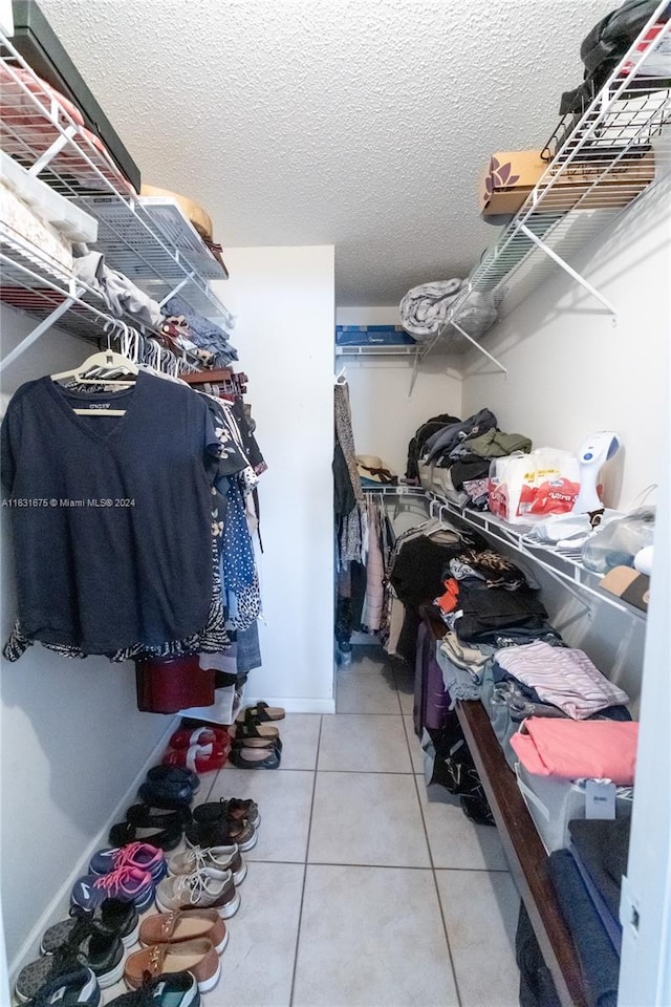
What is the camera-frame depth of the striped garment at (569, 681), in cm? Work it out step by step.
Edge pixels: (494, 655), (628, 703)
Actual size across the view ≈ 35.8 cm
Apparent size = sqrt((628 - 494)^2 + (703 - 655)^2) = 142 px
Focal length ≈ 400 px
Depth = focal length * actual size / apparent size = 400 * 35.8 / 142 = 100.8 cm
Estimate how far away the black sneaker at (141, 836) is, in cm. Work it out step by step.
Edge pixels: (108, 835), (182, 837)
Actual size across the view ≈ 25.4 cm
Apparent size = sqrt((182 - 108)^2 + (837 - 835)^2) = 74 px
Depth = focal length * actual size / apparent size = 400 * 25.4 / 74 = 137.3 cm
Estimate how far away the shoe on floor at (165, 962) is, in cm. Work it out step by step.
Edge pixels: (126, 961), (220, 968)
Actual size across the view ≈ 24.1 cm
Apparent size = sqrt((220 - 126)^2 + (968 - 961)^2) = 94 px
Depth = focal length * actual size / apparent size = 400 * 24.1 / 94 = 102.6 cm
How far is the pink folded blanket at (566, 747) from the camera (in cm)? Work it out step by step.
Edge pixels: (511, 747), (636, 753)
Actual size across the view ≈ 24.4 cm
Apparent size = sqrt((636 - 511)^2 + (753 - 747)^2) = 125 px
Depth = focal length * actual size / apparent size = 400 * 24.4 / 125 = 78.1 cm
